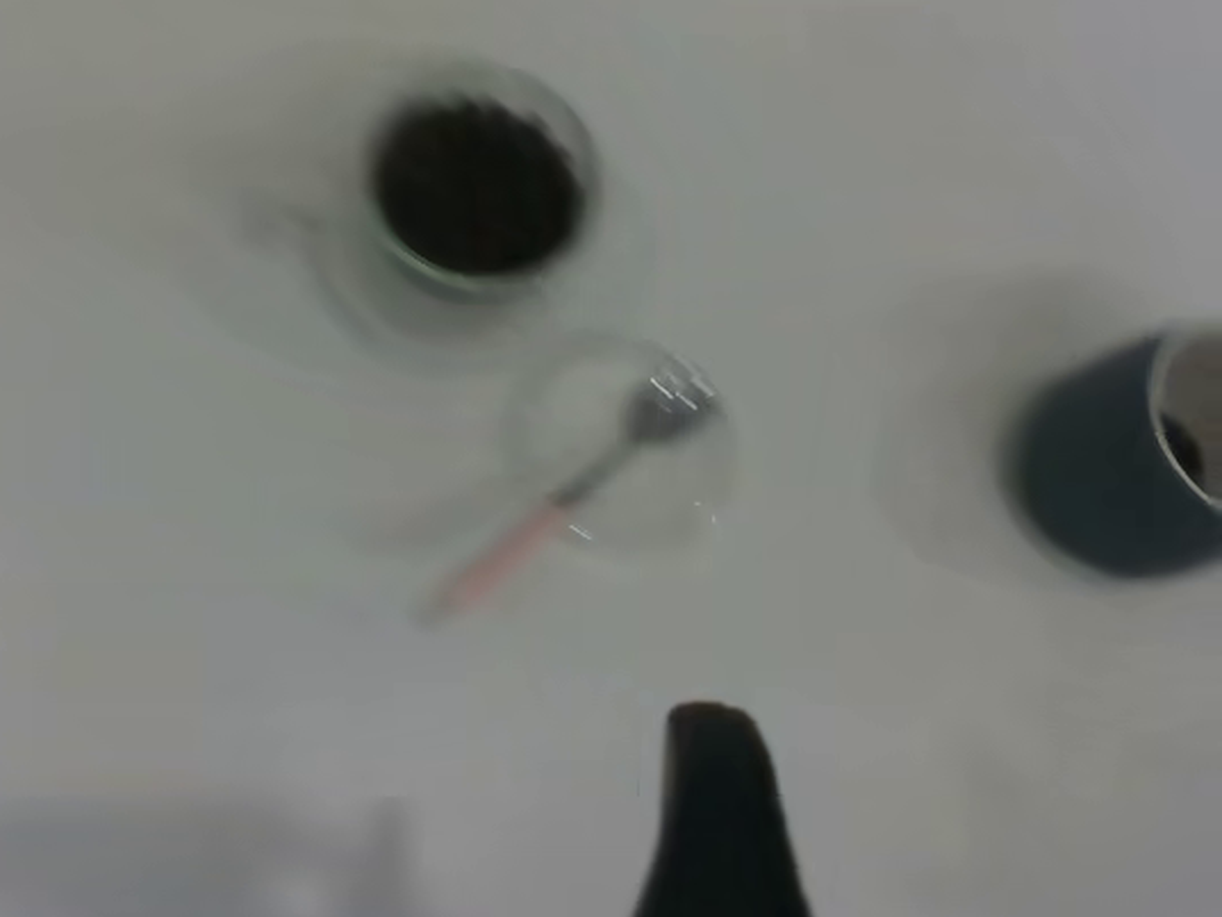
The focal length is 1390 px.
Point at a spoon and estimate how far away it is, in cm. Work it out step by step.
Position in the image: (672, 401)
Endpoints: (430, 606), (705, 378)
Span in pixels = sqrt((705 - 430)^2 + (606 - 378)^2) = 357 px
Actual span ≈ 14.3 cm
Distance from the camera = focal length * actual span / span in pixels = 1390 * 14.3 / 357 = 55.7 cm
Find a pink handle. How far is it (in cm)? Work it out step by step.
Position in the image: (547, 519)
Endpoints: (435, 615), (561, 507)
Span in pixels = sqrt((561 - 435)^2 + (615 - 507)^2) = 166 px
Actual span ≈ 6.4 cm
Distance from the camera = focal length * actual span / span in pixels = 1390 * 6.4 / 166 = 53.6 cm
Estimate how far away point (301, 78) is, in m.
0.559
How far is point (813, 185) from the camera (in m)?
0.586
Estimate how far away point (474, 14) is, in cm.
58.1
